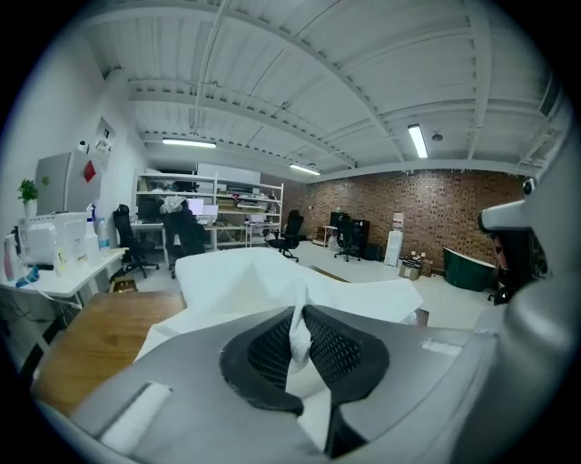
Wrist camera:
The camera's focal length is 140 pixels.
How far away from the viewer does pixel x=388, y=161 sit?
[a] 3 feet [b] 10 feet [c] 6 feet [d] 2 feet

[b]

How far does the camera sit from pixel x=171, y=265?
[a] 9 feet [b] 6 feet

[b]

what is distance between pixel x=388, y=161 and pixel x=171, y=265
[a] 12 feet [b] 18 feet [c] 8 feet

[b]

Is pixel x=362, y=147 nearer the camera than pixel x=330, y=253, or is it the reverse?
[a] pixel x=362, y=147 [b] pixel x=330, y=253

[a]

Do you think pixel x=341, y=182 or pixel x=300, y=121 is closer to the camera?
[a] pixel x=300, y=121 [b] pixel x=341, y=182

[a]

